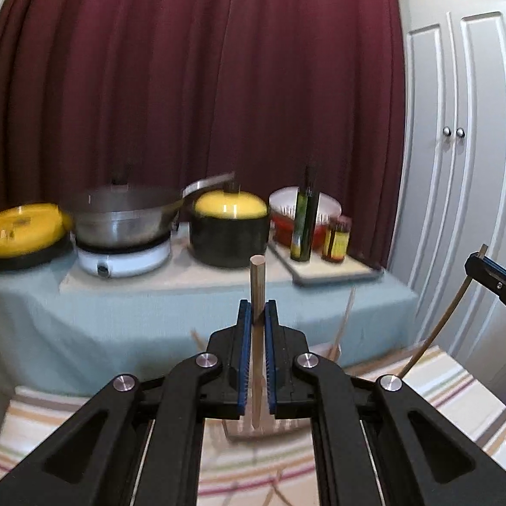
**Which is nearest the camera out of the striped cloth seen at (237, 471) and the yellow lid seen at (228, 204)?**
the striped cloth

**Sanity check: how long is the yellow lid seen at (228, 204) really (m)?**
0.174 m

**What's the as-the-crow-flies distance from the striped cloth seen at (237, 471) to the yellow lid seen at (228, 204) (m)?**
0.546 m

